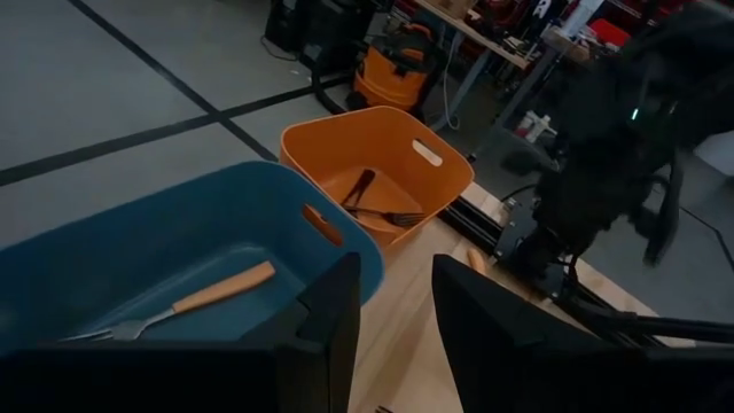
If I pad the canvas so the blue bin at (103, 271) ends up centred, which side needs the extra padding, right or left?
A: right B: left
B: left
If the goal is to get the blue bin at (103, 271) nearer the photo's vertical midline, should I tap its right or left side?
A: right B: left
B: left
